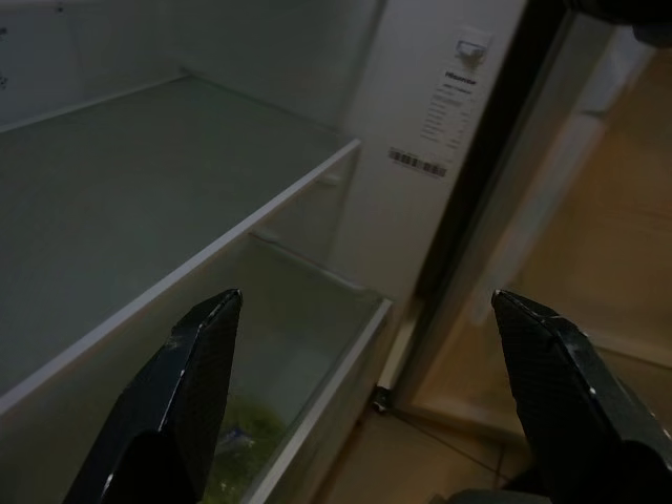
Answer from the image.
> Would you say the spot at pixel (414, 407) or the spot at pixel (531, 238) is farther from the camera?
Of the spot at pixel (414, 407) and the spot at pixel (531, 238), the more remote from the camera is the spot at pixel (414, 407).
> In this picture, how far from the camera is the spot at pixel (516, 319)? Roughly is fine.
The z-distance from the camera to the spot at pixel (516, 319) is 96 millimeters.
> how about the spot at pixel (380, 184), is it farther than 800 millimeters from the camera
no
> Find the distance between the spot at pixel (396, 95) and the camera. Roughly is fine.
From the lens, the spot at pixel (396, 95) is about 443 millimeters away.
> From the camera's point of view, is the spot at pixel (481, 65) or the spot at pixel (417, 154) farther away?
Of the spot at pixel (417, 154) and the spot at pixel (481, 65), the one with the larger depth is the spot at pixel (417, 154).
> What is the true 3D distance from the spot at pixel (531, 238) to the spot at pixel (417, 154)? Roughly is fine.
A straight line from the spot at pixel (531, 238) to the spot at pixel (417, 154) would be 162 millimeters long.
